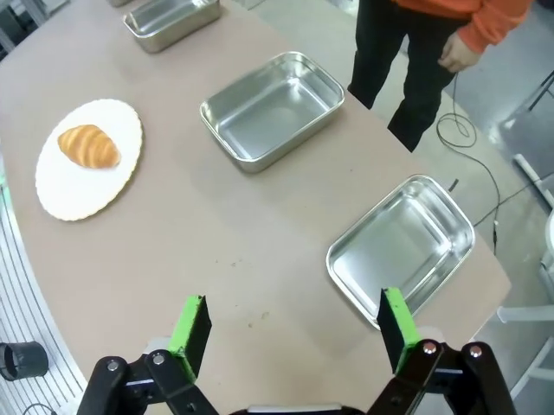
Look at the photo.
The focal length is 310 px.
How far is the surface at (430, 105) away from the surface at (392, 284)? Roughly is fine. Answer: roughly 83 cm
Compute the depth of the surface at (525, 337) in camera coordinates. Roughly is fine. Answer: Its depth is about 109 cm.
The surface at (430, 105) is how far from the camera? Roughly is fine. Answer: It's 95 cm away.
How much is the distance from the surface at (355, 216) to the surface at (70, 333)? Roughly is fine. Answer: Around 45 cm.
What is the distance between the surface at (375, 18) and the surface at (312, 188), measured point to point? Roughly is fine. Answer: Roughly 75 cm in a straight line.
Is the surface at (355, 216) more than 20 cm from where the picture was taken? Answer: Yes.
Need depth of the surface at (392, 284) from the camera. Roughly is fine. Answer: About 38 cm.
